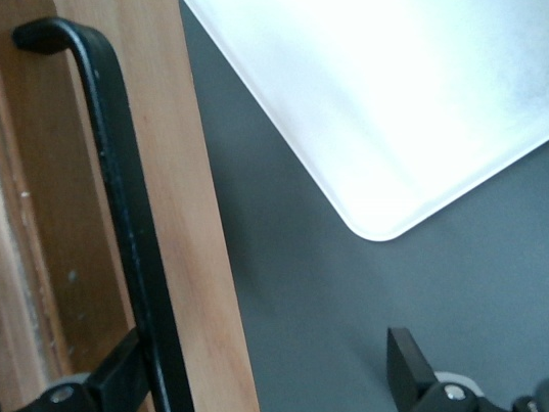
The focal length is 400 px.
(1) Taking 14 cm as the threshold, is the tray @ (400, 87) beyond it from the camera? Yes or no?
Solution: yes
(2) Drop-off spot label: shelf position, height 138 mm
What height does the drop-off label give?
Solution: 138 mm
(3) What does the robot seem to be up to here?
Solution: Possibly opening or closing something wooden
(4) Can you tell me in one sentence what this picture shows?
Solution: A close-up view shows a black bar handle beside pale wood, with a white, round-cornered flat object over a grey surface.
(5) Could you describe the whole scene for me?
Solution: On the left there is light brown wood with a long black bar handle next to it. A bright white flat object with a rounded corner fills the upper right, against a plain grey surface. Dark gripper-like parts with screws show along the bottom edge.
